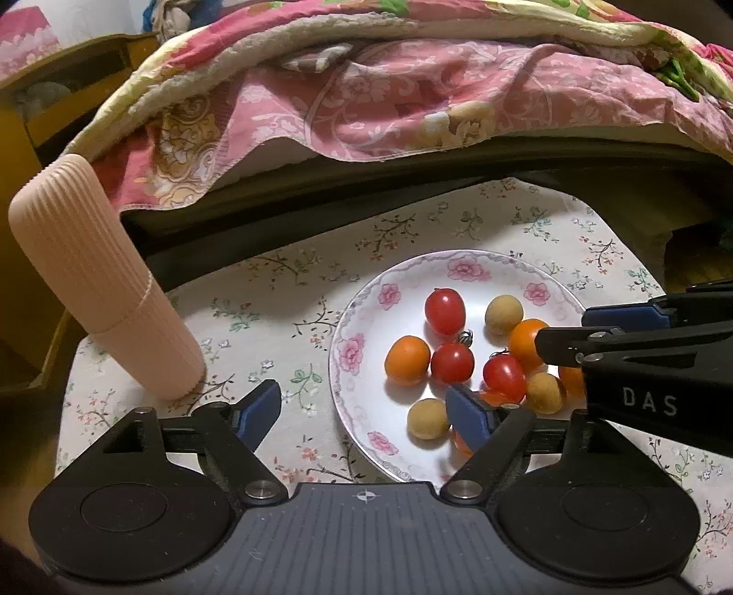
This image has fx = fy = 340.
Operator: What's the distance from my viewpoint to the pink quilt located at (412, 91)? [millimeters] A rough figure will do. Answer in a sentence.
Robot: From the viewpoint of this photo, the pink quilt located at (412, 91) is 243 millimeters away.
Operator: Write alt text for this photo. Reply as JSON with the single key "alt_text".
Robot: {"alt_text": "A black gripper in front of a plate of small red, orange and tan fruits on a floral cloth, with a ribbed pink cylinder to the left and a pink patterned quilt behind."}
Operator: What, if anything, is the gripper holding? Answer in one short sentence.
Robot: The gripper does not appear to be holding anything.
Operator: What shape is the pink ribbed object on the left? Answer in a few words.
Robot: A tall cylinder with a rounded top
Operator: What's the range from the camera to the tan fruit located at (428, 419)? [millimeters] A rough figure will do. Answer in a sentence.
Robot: In this image, the depth of the tan fruit located at (428, 419) is roughly 188 millimeters.
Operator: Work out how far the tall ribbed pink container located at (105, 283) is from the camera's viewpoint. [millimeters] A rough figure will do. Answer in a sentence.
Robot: The distance between the lens and the tall ribbed pink container located at (105, 283) is 149 millimeters.
